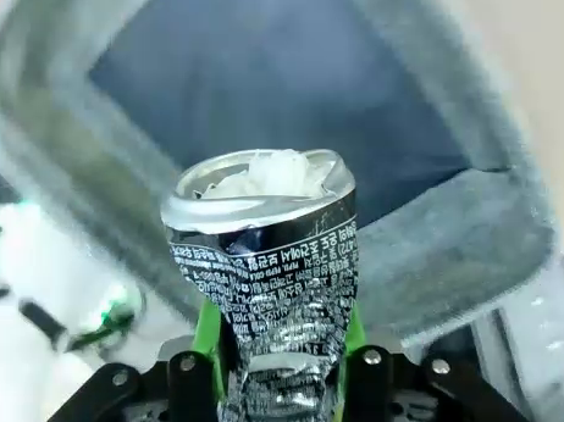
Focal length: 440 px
Prompt: Point (267, 394) from the crushed black-and-silver can at (274, 262), distance? Use cm.
Response: 4.3cm

Prompt: Tell which is farther away: the crushed black-and-silver can at (274, 262) or point (482, 214).
Response: point (482, 214)

Prompt: depth of point (116, 256)
Use cm.
Response: 24.7cm

Prompt: Tell me the distance from the camera to point (267, 394). Use cm.
Response: 12.0cm

Prompt: What's the camera's distance to point (281, 362)? Use cm.
Response: 11.8cm

Prompt: Let me know the depth of point (524, 232). Use cm.
Response: 24.2cm

